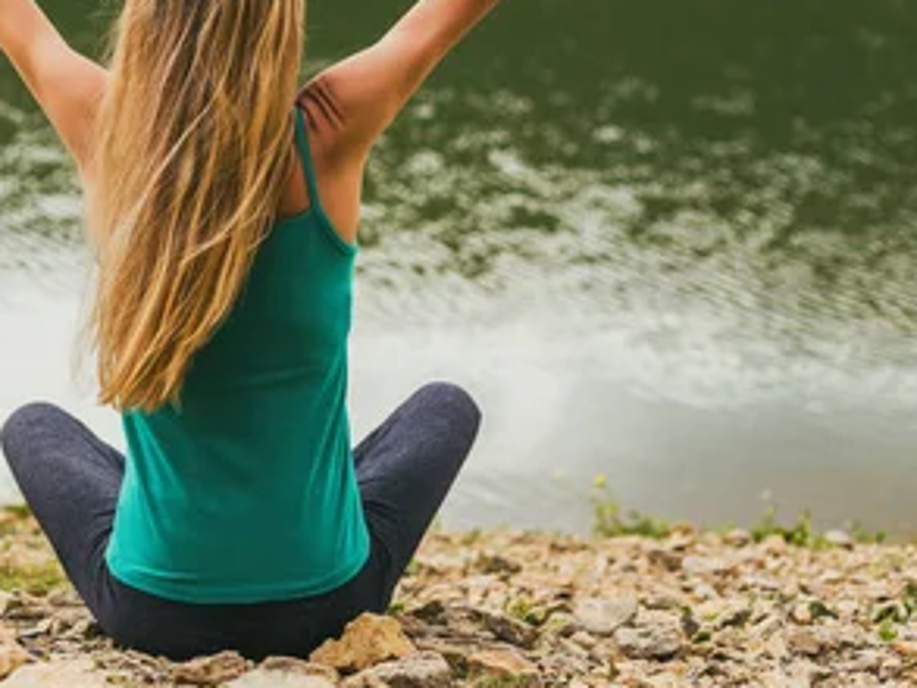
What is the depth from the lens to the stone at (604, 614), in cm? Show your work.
Opposite edges: (571, 612), (636, 612)
Actual span across the view ≈ 16.2 cm
Apparent span = 636 − 571 = 65 px
Focal length ≈ 2040 px
Distance = focal length × actual span / apparent span = 2040 × 16.2 / 65 = 508.4 cm
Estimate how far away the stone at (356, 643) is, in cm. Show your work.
Opposite edges: (309, 659), (405, 631)
Actual span across the view ≈ 18.7 cm
Apparent span = √((405 − 309)² + (659 − 631)²) = 100 px
Distance = focal length × actual span / apparent span = 2040 × 18.7 / 100 = 381.5 cm
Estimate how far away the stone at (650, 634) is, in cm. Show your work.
Opposite edges: (612, 637), (687, 638)
Actual span across the view ≈ 17.9 cm
Apparent span = √((687 − 612)² + (638 − 637)²) = 75 px
Distance = focal length × actual span / apparent span = 2040 × 17.9 / 75 = 486.9 cm
